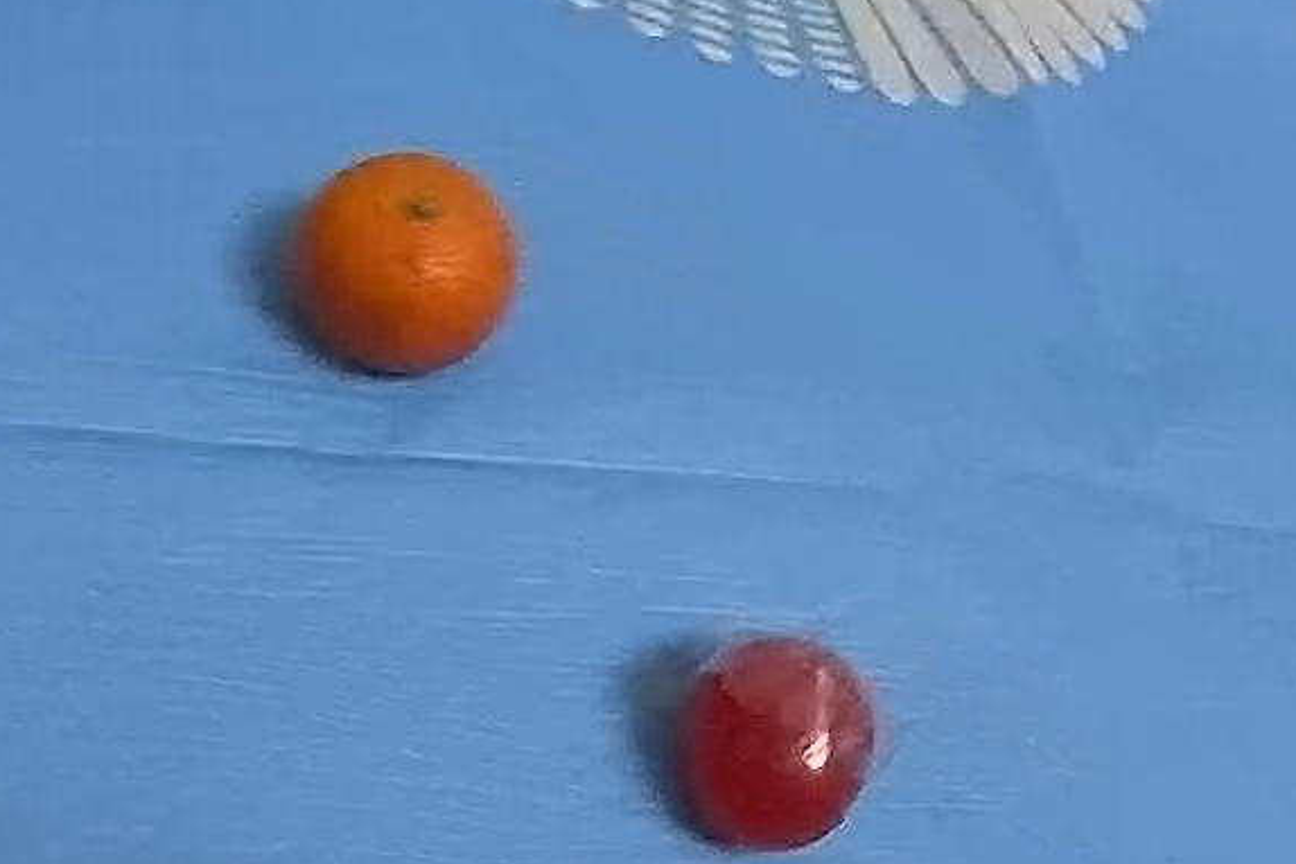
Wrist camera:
1. From the camera's view, does putting your hand on the right side of the red fruit at (782, 716) and pushing move the red fruit at (782, 716) toward the orange at (405, 247)?
yes
2. Scanning the photo from right to left, which object comes up first: the red fruit at (782, 716) or the orange at (405, 247)?
the red fruit
3. If you crop this photo a little at a time from the bottom edge, which of the red fruit at (782, 716) or the orange at (405, 247) gets cut off first?
the red fruit
